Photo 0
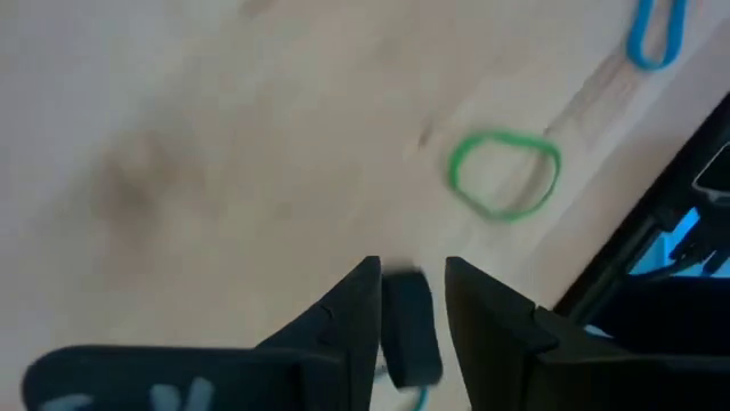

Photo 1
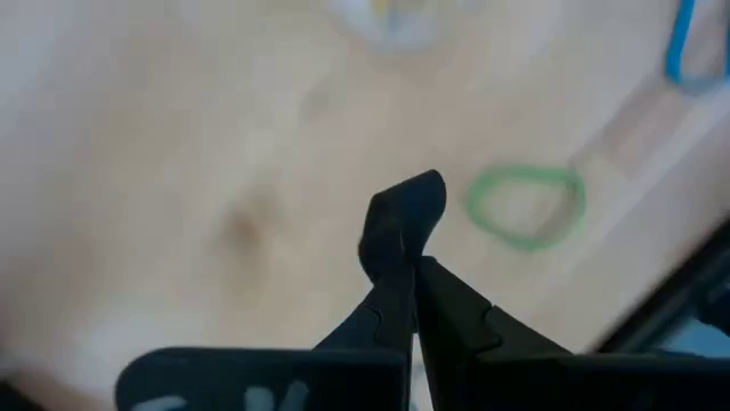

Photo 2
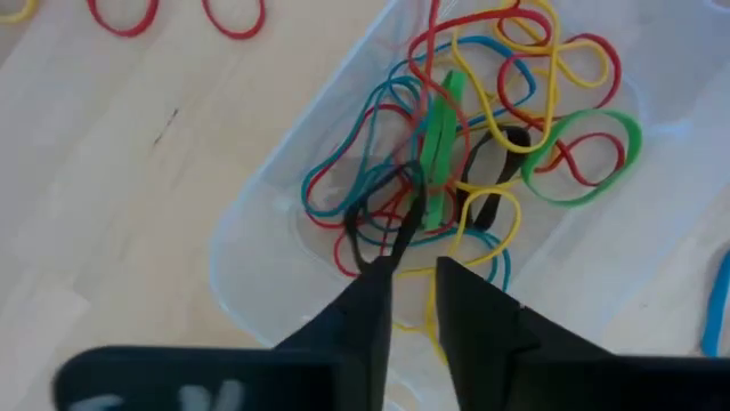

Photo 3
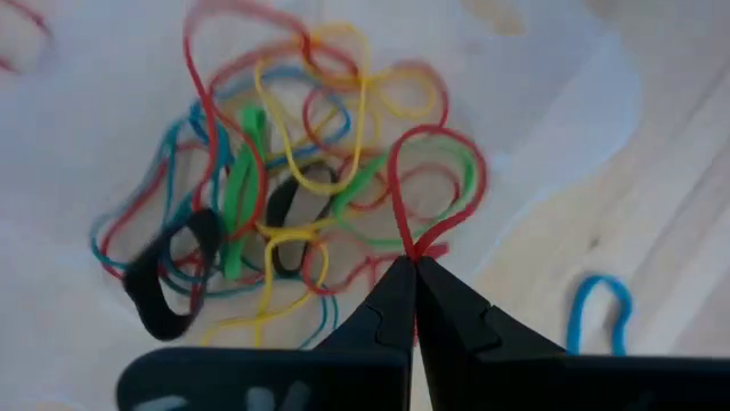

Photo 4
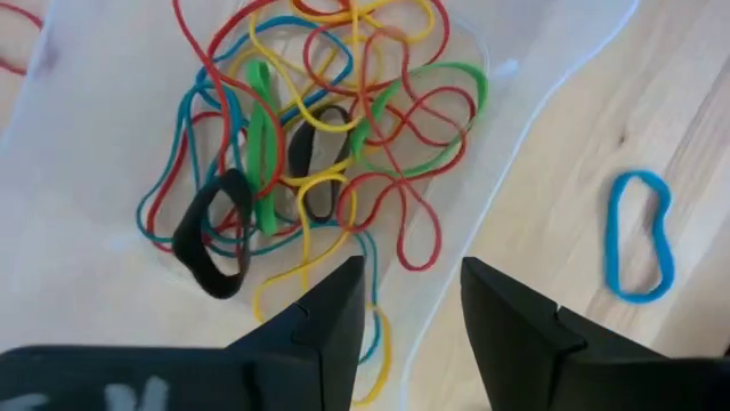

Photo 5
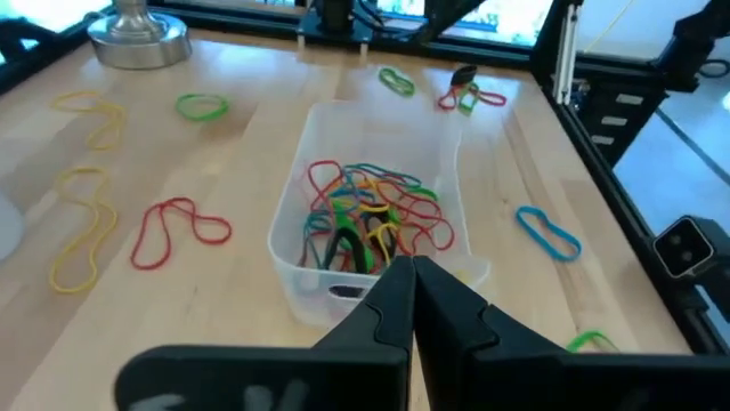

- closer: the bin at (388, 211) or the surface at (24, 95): The bin at (388, 211)
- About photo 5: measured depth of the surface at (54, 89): 45.3 cm
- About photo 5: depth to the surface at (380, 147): 43.9 cm
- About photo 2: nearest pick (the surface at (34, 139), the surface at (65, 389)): The surface at (65, 389)
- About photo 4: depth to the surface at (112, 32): 16.6 cm
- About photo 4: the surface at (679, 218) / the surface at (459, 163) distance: 12.7 cm
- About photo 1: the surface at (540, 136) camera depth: 21.2 cm
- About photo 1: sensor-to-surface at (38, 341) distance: 24.5 cm
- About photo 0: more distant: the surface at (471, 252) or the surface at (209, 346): The surface at (471, 252)
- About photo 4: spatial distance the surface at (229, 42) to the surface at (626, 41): 19.3 cm
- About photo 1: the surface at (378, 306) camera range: 7.3 cm
